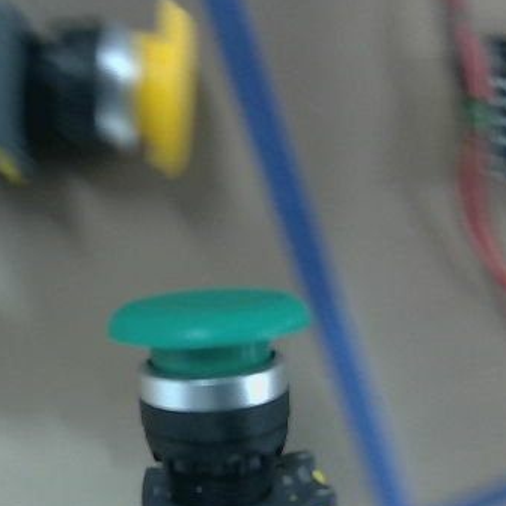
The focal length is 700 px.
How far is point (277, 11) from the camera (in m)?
0.225
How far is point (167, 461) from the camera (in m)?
0.139
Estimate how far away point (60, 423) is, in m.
0.257
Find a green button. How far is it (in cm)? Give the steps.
Pixel: (201, 333)
Edges: (110, 333), (288, 333)
Size in pixels = 288 − 110 = 178 px
Physical size ≈ 3.4 cm
Distance = focal length × physical size / size in pixels = 700 × 3.4 / 178 = 13.4 cm
